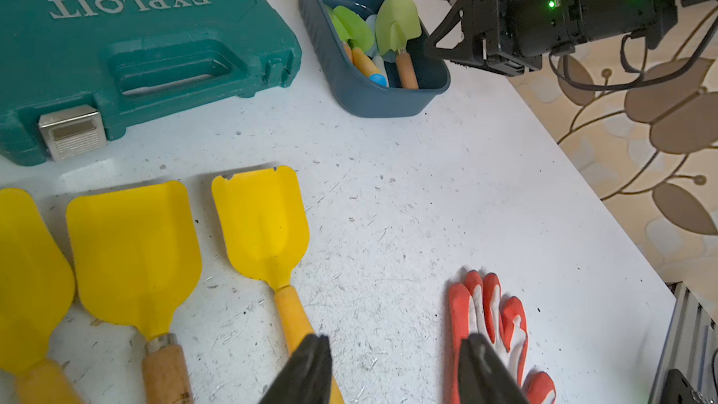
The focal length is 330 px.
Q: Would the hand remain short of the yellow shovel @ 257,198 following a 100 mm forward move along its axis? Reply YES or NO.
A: YES
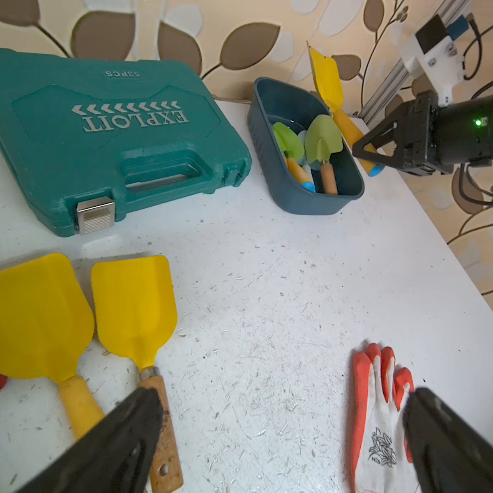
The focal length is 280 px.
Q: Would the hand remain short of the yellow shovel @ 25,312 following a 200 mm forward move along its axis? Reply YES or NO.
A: NO
